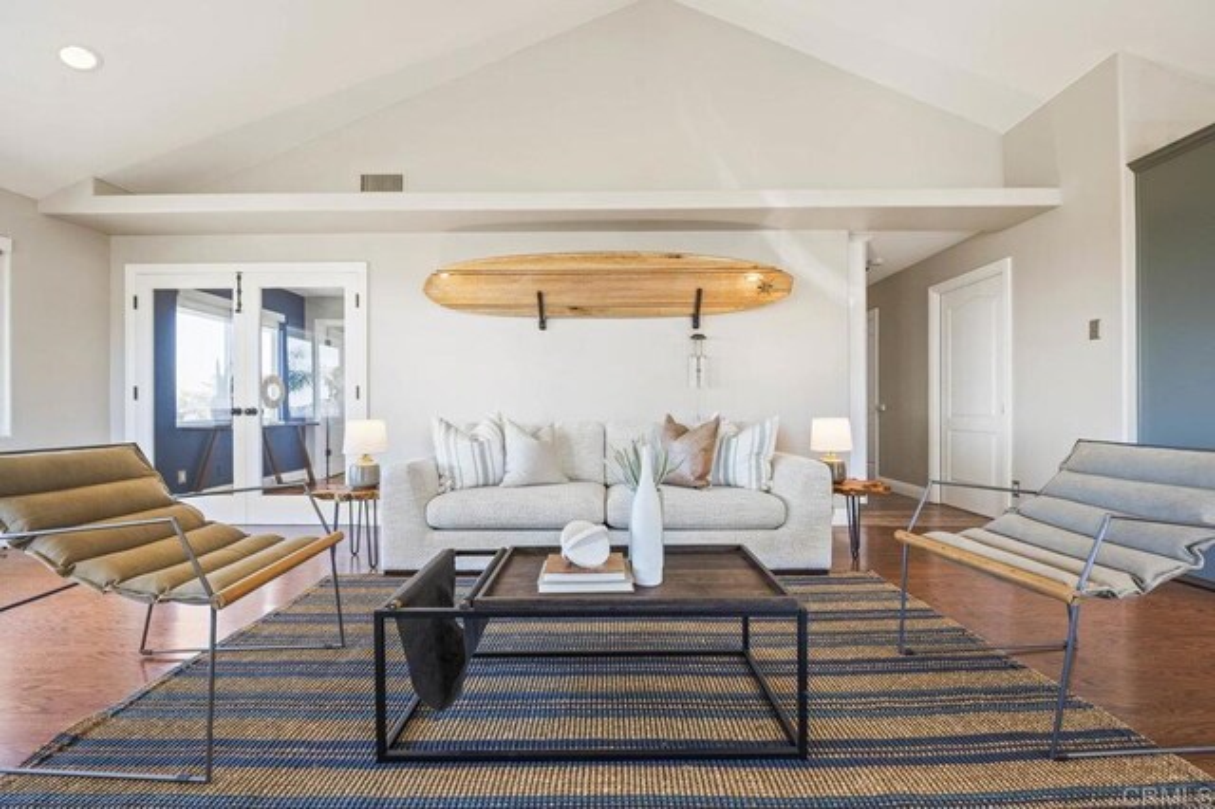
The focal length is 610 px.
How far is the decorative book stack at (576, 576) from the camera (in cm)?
174.4
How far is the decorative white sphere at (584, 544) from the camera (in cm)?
183.7
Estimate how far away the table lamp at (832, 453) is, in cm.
368.6
